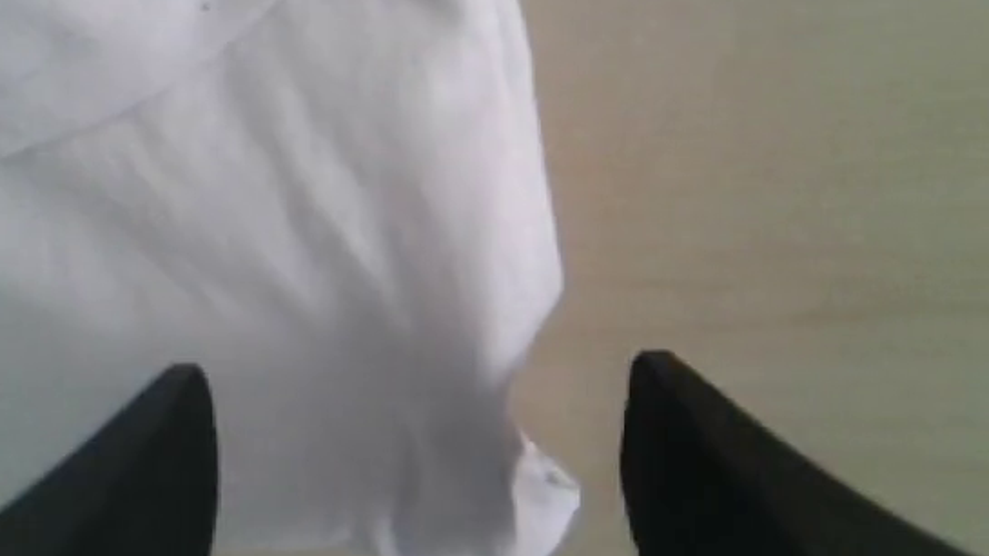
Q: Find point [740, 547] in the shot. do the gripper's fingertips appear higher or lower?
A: higher
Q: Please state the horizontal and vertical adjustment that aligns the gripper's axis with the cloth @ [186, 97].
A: left 3.7 centimeters, then up 3.7 centimeters
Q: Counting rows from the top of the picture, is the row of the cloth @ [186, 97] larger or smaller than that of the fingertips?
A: smaller
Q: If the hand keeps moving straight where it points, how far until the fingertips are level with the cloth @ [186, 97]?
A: 3.9 centimeters
